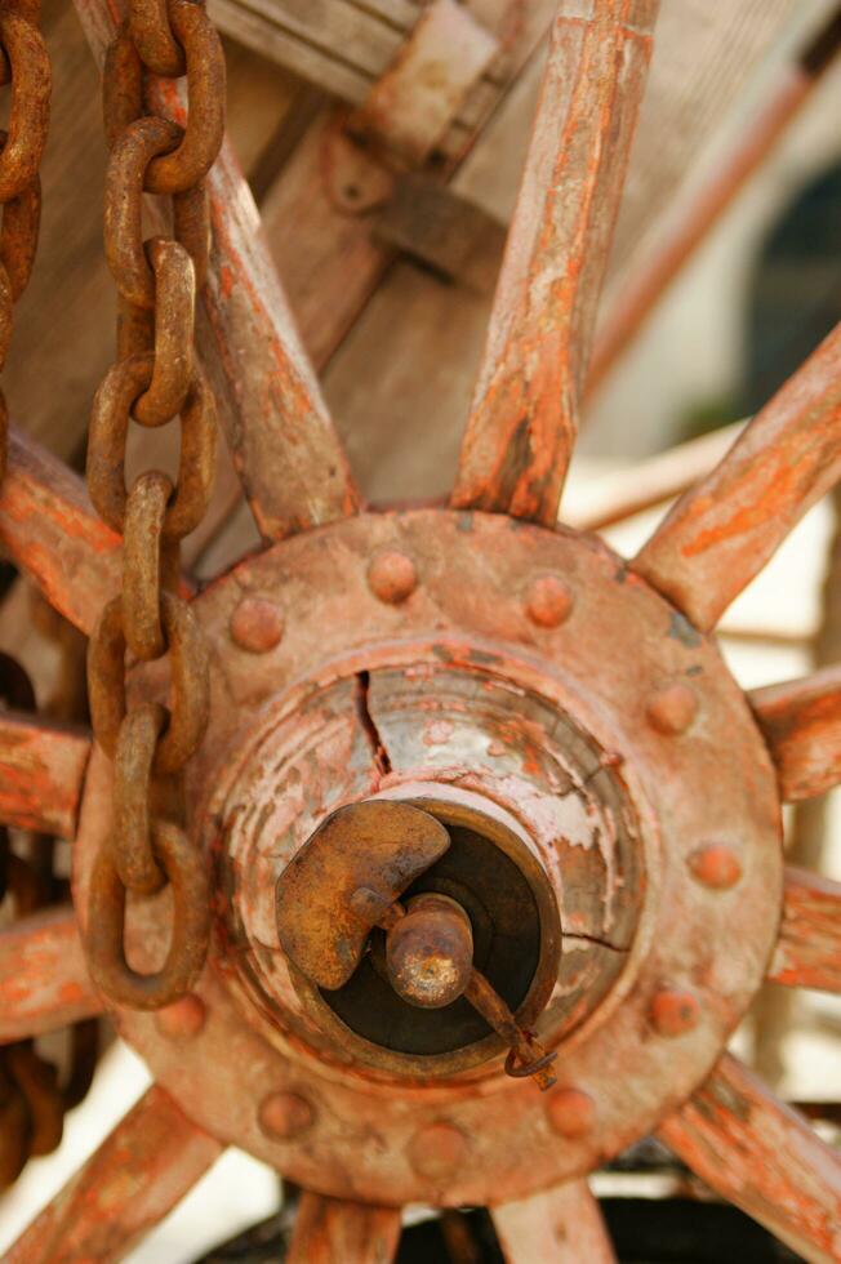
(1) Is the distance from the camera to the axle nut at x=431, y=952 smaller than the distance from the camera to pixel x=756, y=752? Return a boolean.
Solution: True
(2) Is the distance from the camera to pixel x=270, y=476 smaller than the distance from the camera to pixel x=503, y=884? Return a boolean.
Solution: False
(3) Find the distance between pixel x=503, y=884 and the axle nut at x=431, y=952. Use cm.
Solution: Around 6.0 centimetres
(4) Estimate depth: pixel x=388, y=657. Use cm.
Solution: Around 93.7 centimetres
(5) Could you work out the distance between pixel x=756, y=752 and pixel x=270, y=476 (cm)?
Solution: Around 25.1 centimetres
